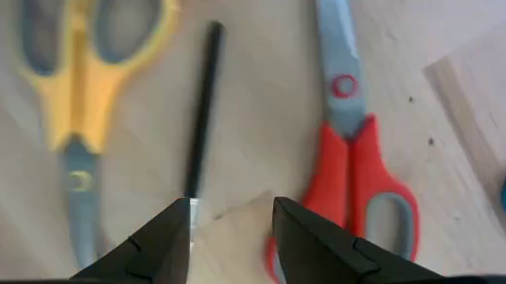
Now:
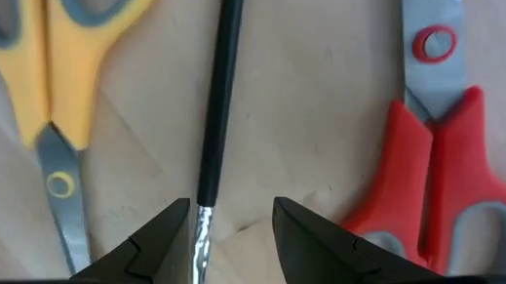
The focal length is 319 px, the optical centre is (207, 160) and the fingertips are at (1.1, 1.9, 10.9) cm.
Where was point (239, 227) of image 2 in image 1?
[216, 216]
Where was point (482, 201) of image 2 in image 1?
[383, 192]
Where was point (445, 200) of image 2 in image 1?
[359, 192]
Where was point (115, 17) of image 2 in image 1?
[131, 58]
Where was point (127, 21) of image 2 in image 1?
[139, 62]
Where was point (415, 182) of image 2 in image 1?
[338, 180]
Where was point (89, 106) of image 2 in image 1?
[106, 120]
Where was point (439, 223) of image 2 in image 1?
[356, 209]
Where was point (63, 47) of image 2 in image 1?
[91, 77]
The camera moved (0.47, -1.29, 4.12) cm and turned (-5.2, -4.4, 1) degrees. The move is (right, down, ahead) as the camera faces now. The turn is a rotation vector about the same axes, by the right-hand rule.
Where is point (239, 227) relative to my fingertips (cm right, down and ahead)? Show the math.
Match in image 1: (216, 216)
Lens distortion: small
Without the rotation = (216, 216) rotated by (5.2, 4.4, -1) degrees = (241, 186)
Disparity in y = 186 - 227 = -41 px
Pixels from centre = 186 - 160 = 26 px
Depth = (focal length * move down - pixels from centre * move ahead) / disparity = (319 * (-1.29) - 26 * 4.12) / (-41) = (-411.51 - 107.12) / (-41) = -518.63 / (-41) = 12.6 cm
Right of the camera = (x - centre x) * depth / focal length = (239 - 207) * 12.6 / 319 = 1.3 cm
Down from the camera = (y - centre y) * depth / focal length = (227 - 160) * 12.6 / 319 = 2.6 cm
From the fingertips = (right, down, depth) - fingertips = (1.3, 2.6, 12.6) - (1.1, 1.9, 10.9) = (0.2, 0.7, 1.7) cm
Would the fingertips close on that exact spot? maybe
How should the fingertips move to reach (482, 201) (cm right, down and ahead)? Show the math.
Match in image 1: (383, 192)
Lens distortion: small
Without the rotation = (383, 192) rotated by (5.2, 4.4, -1) degrees = (416, 160)
Disparity in x = 416 - 482 = -66 px
Pixels from centre = 416 - 207 = 209 px
Depth = (focal length * move right - pixels from centre * move ahead) / disparity = (319 * 0.47 - 209 * 4.12) / (-66) = (149.93 - 861.08) / (-66) = -711.15 / (-66) = 10.8 cm
Right of the camera = (x - centre x) * depth / focal length = (482 - 207) * 10.8 / 319 = 9.3 cm
Down from the camera = (y - centre y) * depth / focal length = (201 - 160) * 10.8 / 319 = 1.4 cm
From the fingertips = (right, down, depth) - fingertips = (9.3, 1.4, 10.8) - (1.1, 1.9, 10.9) = (8.2, -0.5, -0.1) cm
Would the fingertips close on that exact spot? no
